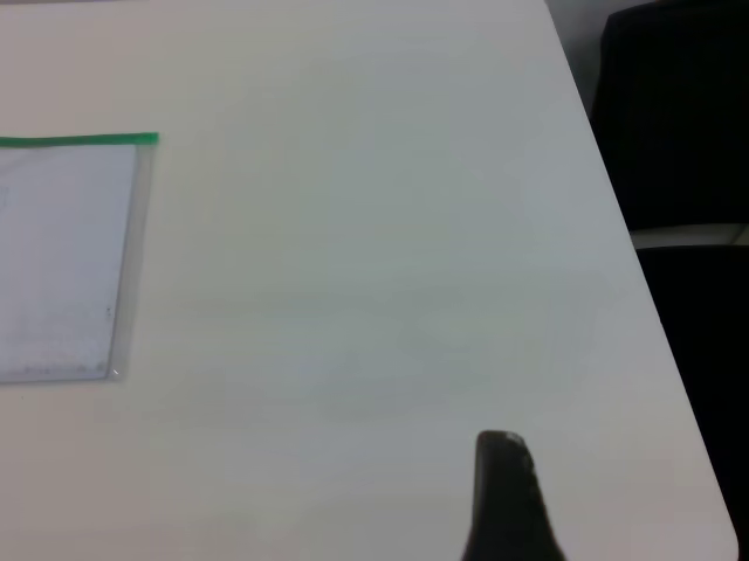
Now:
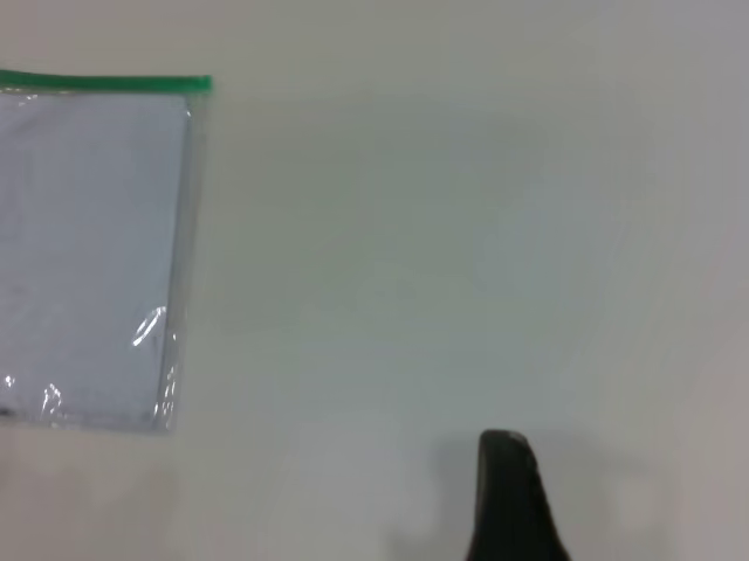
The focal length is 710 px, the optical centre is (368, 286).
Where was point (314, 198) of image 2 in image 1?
[242, 206]
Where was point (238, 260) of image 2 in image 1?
[179, 252]
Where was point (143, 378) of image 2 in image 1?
[95, 342]
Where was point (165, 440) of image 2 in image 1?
[113, 389]
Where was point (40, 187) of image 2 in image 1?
[14, 209]
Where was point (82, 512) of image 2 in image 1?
[35, 452]
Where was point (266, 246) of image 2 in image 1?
[203, 241]
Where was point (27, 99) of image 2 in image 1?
[8, 151]
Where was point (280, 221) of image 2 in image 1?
[214, 223]
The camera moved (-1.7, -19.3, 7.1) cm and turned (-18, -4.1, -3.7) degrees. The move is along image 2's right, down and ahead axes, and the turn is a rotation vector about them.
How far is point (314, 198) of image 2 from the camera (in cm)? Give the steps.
Same point in image 1: (242, 206)
Lens distortion: small
Corrected for the turn = (242, 206) rotated by (18, 4.1, 3.7) degrees = (299, -42)
Parallax in y = -42 - 198 = -240 px
Pixels from centre = -42 - 286 = -328 px
Depth = (focal length × move down - pixels from centre × move ahead) / parallax = (710 × (-19.3) - (-328) × 7.1) / (-240) = (-13703 - (-2328.8)) / (-240) = -11374.2 / (-240) = 47.4 cm
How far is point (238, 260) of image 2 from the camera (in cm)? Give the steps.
Same point in image 1: (179, 252)
Lens distortion: small
Corrected for the turn = (179, 252) rotated by (18, 4.1, 3.7) degrees = (232, 8)
Parallax in y = 8 - 260 = -252 px
Pixels from centre = 8 - 286 = -278 px
Depth = (focal length × move down - pixels from centre × move ahead) / parallax = (710 × (-19.3) - (-278) × 7.1) / (-252) = (-13703 - (-1973.8)) / (-252) = -11729.2 / (-252) = 46.5 cm
